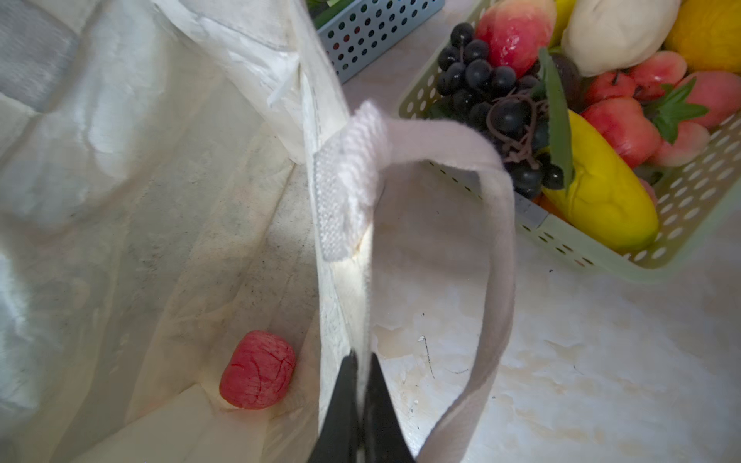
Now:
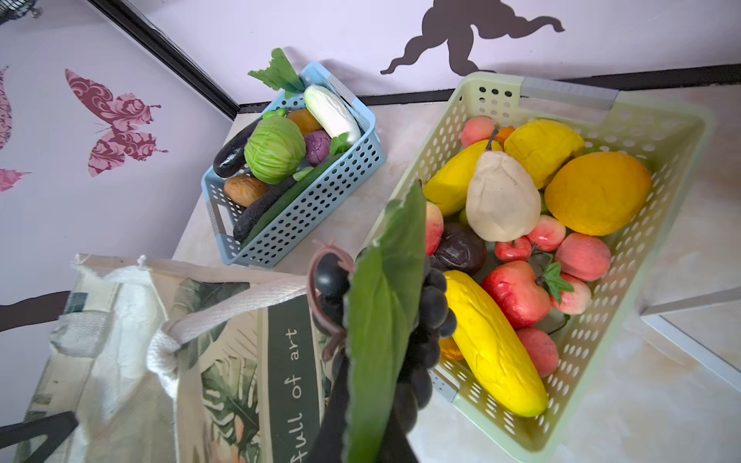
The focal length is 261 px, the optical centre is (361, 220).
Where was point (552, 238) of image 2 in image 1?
[670, 75]
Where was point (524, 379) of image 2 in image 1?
[642, 200]
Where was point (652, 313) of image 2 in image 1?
out of view
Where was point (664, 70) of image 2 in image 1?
out of view
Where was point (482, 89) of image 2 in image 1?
out of view
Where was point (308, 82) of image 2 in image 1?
out of view
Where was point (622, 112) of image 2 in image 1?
out of view
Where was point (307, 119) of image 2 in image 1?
out of view
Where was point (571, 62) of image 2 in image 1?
out of view
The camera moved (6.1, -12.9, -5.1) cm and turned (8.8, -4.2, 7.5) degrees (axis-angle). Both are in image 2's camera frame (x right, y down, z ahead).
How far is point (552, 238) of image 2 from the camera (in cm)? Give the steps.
Same point in image 1: (670, 75)
Lens distortion: small, but non-square pixels can throw off triangulation
Estimated depth ≈ 26.1 cm
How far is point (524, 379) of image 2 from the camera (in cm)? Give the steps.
Same point in image 1: (642, 200)
Lens distortion: small, but non-square pixels can throw off triangulation
Estimated depth ≈ 20.4 cm
